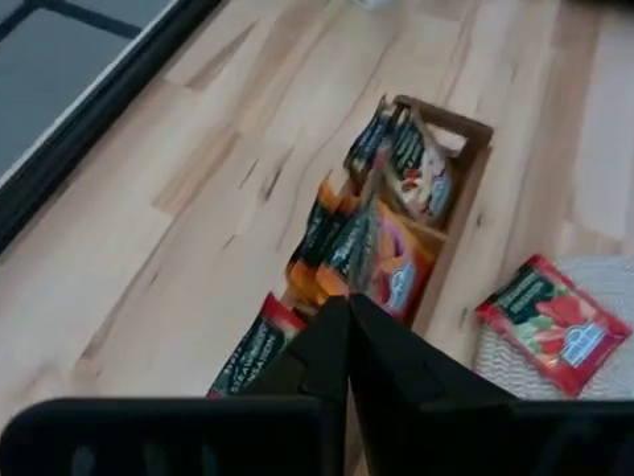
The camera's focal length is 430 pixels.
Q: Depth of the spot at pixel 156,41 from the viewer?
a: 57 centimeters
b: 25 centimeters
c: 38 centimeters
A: c
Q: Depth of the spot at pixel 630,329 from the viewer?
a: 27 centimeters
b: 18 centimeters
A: a
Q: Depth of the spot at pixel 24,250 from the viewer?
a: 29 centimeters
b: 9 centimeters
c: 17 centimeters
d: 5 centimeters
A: a
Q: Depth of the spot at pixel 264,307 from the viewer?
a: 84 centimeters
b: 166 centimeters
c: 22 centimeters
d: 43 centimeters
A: c
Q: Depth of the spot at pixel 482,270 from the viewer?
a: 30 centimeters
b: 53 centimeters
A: a
